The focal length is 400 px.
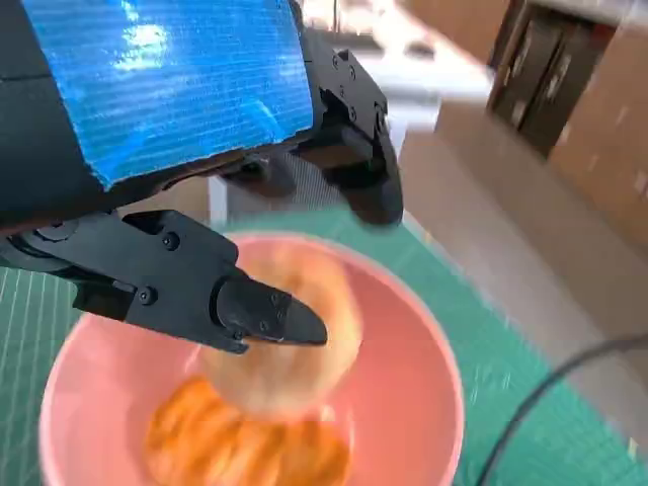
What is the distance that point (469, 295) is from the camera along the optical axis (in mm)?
399

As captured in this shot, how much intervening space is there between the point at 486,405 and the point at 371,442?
0.121 metres

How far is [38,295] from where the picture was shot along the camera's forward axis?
0.324 m

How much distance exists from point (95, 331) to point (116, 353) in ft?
0.059

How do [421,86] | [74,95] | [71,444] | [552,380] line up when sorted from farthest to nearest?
[421,86] → [552,380] → [71,444] → [74,95]

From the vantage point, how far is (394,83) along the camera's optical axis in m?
0.741

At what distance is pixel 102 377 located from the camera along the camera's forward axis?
0.631ft

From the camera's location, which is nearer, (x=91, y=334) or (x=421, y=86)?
(x=91, y=334)

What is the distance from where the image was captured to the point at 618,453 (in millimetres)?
286

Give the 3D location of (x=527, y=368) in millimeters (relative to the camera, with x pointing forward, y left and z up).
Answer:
(336, -174, -104)

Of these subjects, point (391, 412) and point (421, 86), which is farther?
point (421, 86)

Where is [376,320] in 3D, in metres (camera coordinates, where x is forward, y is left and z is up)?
(0.251, -0.034, -0.047)

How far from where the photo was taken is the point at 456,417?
19.0 cm

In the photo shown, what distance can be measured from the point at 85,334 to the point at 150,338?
0.042 m

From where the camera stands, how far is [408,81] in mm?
745

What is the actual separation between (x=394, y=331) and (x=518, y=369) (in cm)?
16.2

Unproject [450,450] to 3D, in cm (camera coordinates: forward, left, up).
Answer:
(18.1, -5.8, -9.4)

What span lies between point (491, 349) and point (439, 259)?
0.119m

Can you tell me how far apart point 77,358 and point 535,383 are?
32.8 centimetres

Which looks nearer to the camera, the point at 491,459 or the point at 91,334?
the point at 91,334

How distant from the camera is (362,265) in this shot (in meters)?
0.246

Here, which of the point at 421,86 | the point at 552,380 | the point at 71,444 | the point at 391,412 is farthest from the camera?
the point at 421,86

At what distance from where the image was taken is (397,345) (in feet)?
0.790
